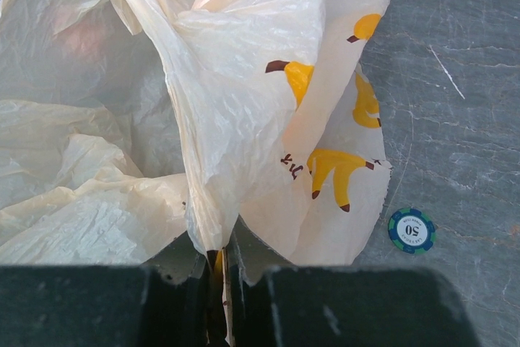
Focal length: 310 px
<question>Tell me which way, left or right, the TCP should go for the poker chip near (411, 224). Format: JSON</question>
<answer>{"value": "right"}</answer>
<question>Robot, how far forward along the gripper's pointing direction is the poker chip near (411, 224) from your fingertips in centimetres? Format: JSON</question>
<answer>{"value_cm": 5.9}</answer>
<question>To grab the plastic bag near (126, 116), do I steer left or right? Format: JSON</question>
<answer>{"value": "left"}</answer>
